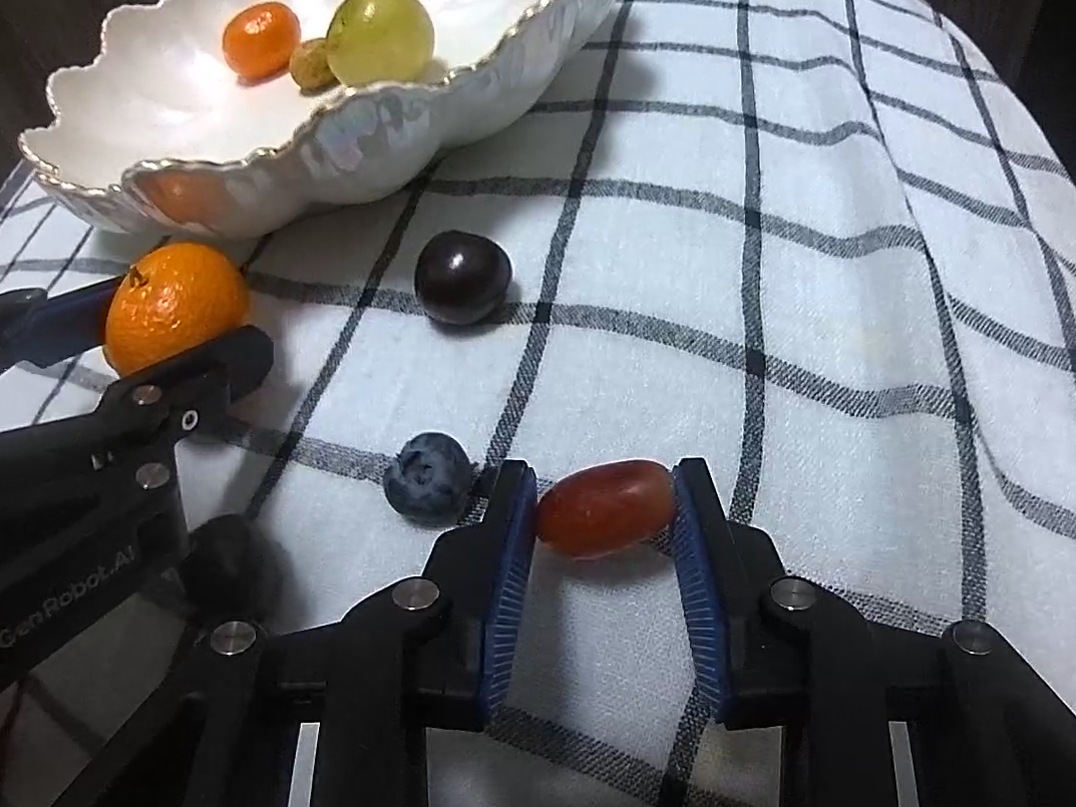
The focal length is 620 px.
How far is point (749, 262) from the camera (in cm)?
17.9
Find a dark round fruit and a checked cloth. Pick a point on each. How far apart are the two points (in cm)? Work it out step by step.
Dark round fruit: at (461, 274), depth ≈ 16.6 cm
Checked cloth: at (801, 251), depth ≈ 18.0 cm
Difference across the image ≈ 9.9 cm
Depth difference = 18.0 − 16.6 = 1.4 cm
Straight-line distance = √(difference across the image² + depth difference²) = √(9.9² + 1.4²) = 10.0 cm
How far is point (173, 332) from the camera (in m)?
0.132
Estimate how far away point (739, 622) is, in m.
0.070
